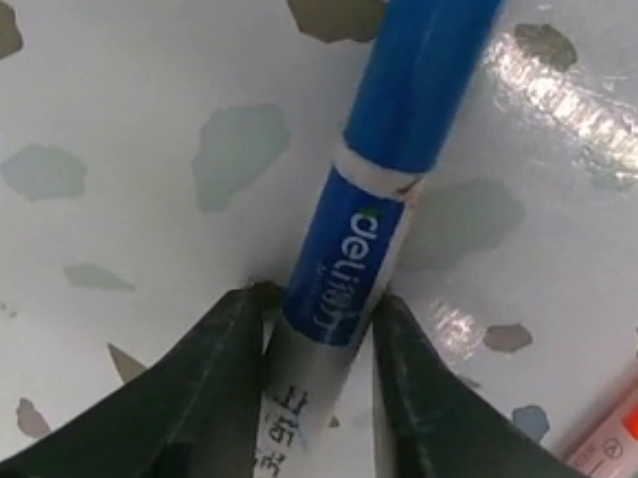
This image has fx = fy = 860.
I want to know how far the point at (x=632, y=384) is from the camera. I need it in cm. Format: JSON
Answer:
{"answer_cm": 15.6}
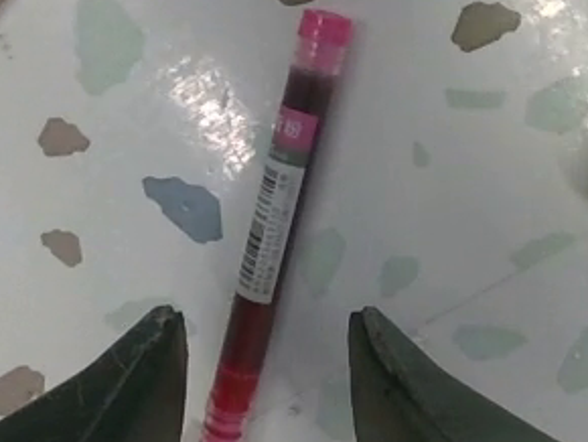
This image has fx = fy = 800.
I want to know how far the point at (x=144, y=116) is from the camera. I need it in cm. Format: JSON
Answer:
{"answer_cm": 16.4}
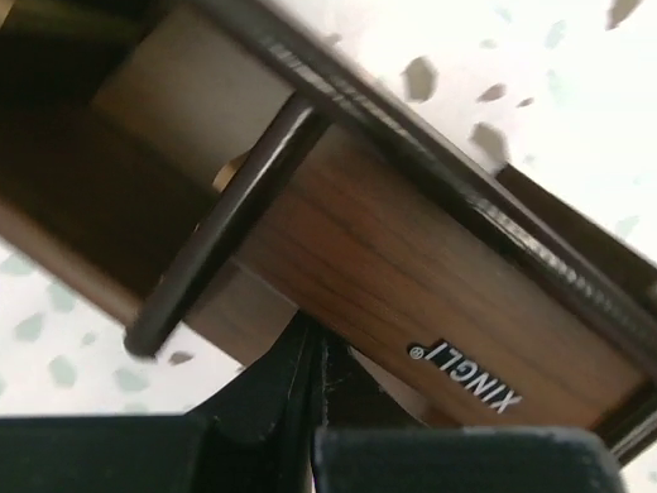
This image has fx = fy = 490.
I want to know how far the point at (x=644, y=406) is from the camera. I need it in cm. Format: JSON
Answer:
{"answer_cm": 10.7}
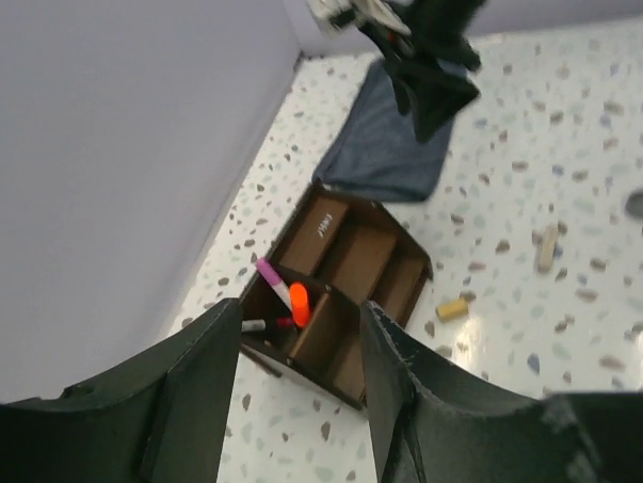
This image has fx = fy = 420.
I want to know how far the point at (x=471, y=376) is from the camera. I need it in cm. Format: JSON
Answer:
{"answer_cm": 8.3}
